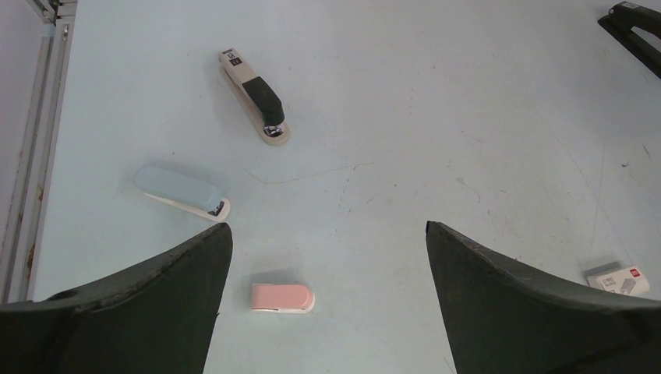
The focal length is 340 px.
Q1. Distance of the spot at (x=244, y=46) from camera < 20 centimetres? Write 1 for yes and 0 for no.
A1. 0

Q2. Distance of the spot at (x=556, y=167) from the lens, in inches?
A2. roughly 18 inches

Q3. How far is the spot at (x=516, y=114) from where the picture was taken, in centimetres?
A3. roughly 48 centimetres

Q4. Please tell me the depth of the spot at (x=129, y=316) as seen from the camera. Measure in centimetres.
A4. roughly 7 centimetres

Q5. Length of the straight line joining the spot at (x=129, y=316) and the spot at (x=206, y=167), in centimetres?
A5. roughly 36 centimetres

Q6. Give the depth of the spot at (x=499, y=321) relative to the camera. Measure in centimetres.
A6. roughly 8 centimetres

